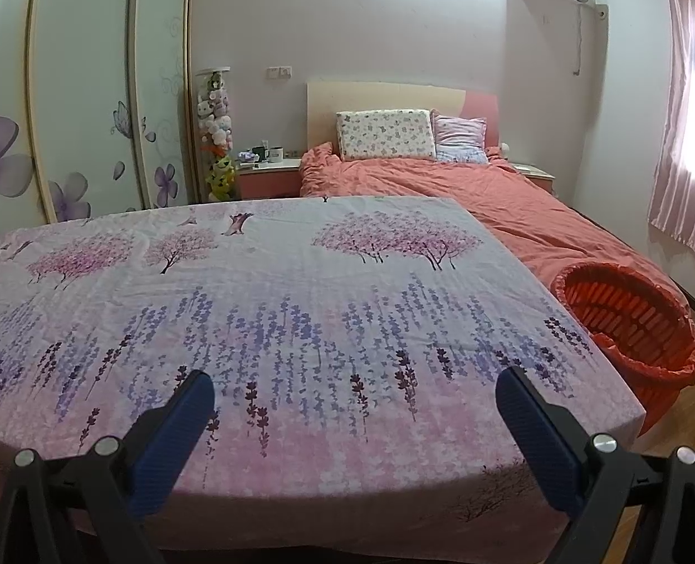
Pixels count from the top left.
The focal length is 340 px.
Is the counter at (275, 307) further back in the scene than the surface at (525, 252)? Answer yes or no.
no
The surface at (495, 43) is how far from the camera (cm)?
204.0cm, roughly.
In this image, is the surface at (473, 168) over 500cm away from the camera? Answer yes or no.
no
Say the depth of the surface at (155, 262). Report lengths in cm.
The depth is 44.1cm.
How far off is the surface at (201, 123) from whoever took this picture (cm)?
Roughly 200.2cm.
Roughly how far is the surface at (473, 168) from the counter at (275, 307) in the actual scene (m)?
2.080m
